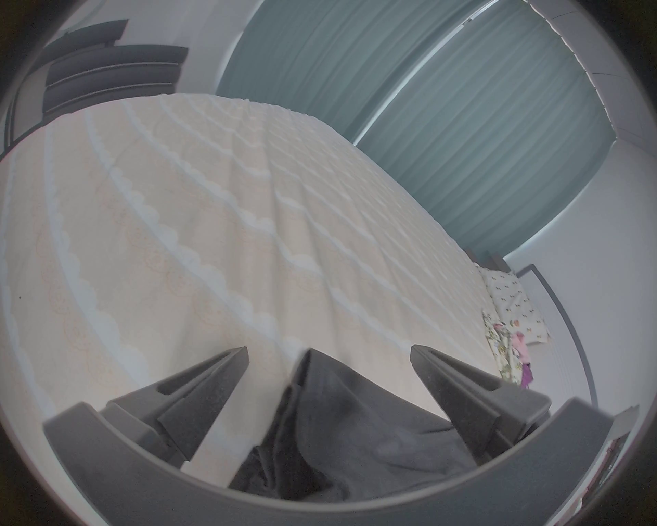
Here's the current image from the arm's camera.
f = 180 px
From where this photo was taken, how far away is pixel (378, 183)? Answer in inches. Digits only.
25.4
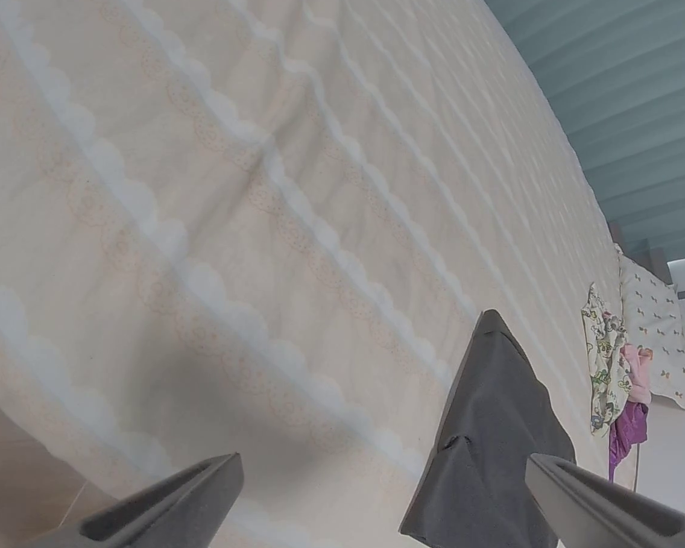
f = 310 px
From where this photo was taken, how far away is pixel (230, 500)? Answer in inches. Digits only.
3.2
